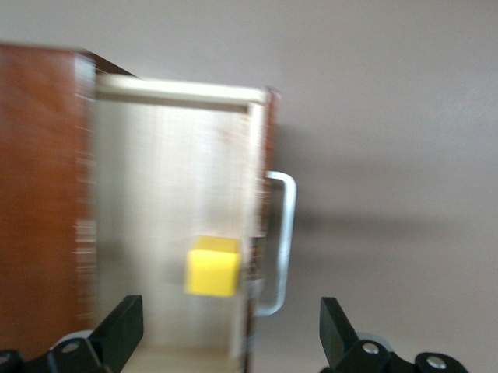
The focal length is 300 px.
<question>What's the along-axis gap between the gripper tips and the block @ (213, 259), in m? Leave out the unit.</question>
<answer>0.149</answer>
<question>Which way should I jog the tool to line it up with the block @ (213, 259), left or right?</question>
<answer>left</answer>
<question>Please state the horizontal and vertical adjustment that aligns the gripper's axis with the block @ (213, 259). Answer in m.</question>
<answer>0.029 to the left, then 0.024 down</answer>
